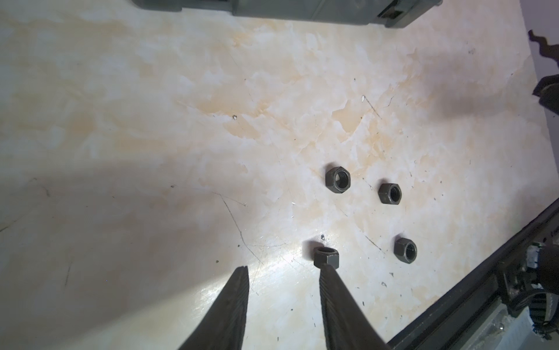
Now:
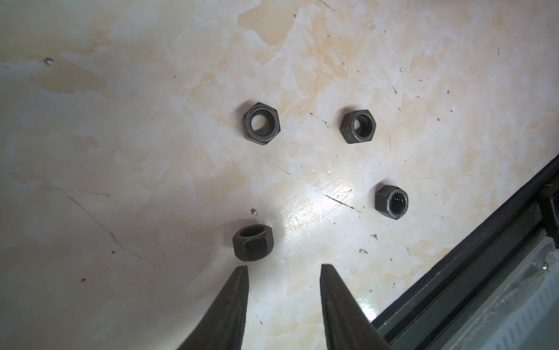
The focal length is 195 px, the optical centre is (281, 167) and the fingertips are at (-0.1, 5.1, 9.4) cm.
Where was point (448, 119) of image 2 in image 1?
[440, 200]
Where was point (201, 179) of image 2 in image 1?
[297, 207]
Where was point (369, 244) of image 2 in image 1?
[388, 279]
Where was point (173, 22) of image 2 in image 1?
[300, 108]
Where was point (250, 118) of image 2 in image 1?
[335, 175]
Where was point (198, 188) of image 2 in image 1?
[294, 213]
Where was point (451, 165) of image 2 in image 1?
[441, 232]
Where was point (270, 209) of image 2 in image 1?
[332, 238]
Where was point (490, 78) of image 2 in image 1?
[465, 178]
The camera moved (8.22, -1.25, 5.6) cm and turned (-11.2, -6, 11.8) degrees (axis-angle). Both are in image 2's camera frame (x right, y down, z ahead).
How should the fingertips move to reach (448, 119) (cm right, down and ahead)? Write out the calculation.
Match in image 1: (440, 200)
Lens distortion: small
With the camera's turn undone = (440, 200) rotated by (11.2, 6, -11.8) degrees = (478, 124)
Parallax in x = 478 − 448 = 30 px
Pixels from centre = 478 − 281 = 197 px
Depth = (focal length × move right − pixels from centre × move ahead) ÷ parallax = (195 × 8.22 − 197 × 5.6) ÷ 30 = (1602.9 − 1103.2) ÷ 30 = 499.7 ÷ 30 = 16.7 cm
Right of the camera ≈ 14.3 cm
Down from the camera ≈ -3.8 cm
Offset = (right, down, depth) − fingertips = (14.3, -3.8, 16.7) − (-0.1, 5.1, 9.4) = (14.4, -8.9, 7.3) cm
Between the fingers? no
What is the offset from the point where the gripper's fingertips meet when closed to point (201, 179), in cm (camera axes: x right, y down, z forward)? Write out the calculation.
Match in image 1: (297, 207)
Lens distortion: small
With the camera's turn undone = (297, 207) rotated by (11.2, 6, -11.8) degrees = (321, 163)
Parallax in x = 321 − 201 = 120 px
Pixels from centre = 321 − 281 = 40 px
Depth = (focal length × move right − pixels from centre × move ahead) ÷ parallax = (195 × 8.22 − 40 × 5.6) ÷ 120 = (1602.9 − 224) ÷ 120 = 1378.9 ÷ 120 = 11.5 cm
Right of the camera = (x − centre x) × depth ÷ focal length = (201 − 281) × 11.5 ÷ 195 = -4.7 cm
Down from the camera = (y − centre y) × depth ÷ focal length = (179 − 167) × 11.5 ÷ 195 = 0.7 cm
Offset = (right, down, depth) − fingertips = (-4.7, 0.7, 11.5) − (-0.1, 5.1, 9.4) = (-4.6, -4.4, 2.1) cm
Between the fingers? no
